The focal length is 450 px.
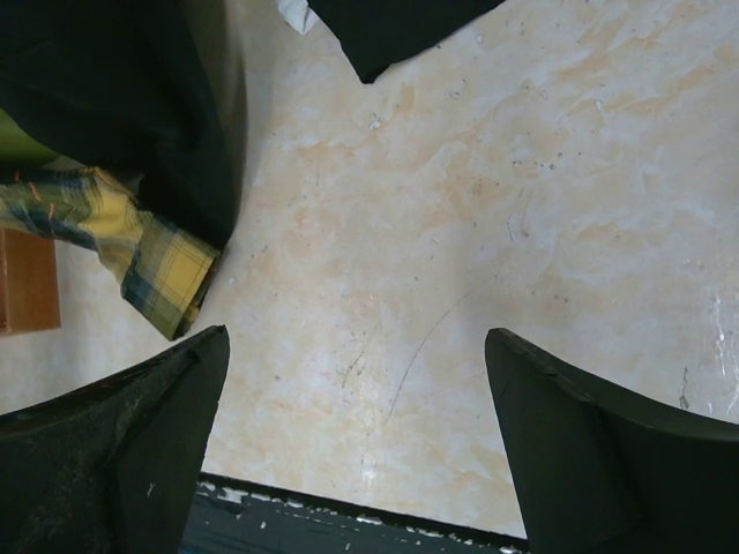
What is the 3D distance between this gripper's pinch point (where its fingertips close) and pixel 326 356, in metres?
0.187

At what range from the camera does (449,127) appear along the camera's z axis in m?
0.287

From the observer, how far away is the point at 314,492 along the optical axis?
335 millimetres

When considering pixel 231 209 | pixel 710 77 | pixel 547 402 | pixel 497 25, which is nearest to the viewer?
pixel 547 402

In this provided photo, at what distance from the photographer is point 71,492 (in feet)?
0.226

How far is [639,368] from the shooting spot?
23.6cm

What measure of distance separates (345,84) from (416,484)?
0.918 ft

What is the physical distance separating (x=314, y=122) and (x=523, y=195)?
16.4 cm

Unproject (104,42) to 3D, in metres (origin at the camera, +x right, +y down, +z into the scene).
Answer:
(-0.163, -0.147, 0.274)

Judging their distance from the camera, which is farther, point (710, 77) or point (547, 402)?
point (710, 77)

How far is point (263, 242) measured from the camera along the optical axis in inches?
14.11

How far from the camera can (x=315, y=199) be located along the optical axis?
0.336 m

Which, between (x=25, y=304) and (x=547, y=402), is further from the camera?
(x=25, y=304)

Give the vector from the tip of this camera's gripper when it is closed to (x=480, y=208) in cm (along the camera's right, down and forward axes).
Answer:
(7.2, -6.5, 12.8)

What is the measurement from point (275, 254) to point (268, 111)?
11.4 cm

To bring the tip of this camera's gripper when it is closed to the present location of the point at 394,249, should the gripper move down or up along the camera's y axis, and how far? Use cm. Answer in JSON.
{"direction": "up", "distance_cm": 4.1}

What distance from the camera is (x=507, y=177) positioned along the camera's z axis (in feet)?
0.885

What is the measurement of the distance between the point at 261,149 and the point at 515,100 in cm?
19.6

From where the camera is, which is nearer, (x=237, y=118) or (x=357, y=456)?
(x=357, y=456)

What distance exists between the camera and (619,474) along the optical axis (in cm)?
7.4

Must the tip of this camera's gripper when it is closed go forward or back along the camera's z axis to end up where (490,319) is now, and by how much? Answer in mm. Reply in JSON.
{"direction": "forward", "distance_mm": 125}

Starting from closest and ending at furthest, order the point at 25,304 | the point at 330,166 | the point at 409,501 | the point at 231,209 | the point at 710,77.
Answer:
the point at 710,77
the point at 409,501
the point at 330,166
the point at 231,209
the point at 25,304

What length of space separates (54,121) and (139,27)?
0.081 m

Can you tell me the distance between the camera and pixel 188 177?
1.180ft

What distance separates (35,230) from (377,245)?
0.307 meters

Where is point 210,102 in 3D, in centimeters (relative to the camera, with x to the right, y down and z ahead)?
(-11.4, -12.9, 32.4)

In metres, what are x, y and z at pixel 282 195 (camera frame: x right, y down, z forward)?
(-0.067, -0.066, 0.350)
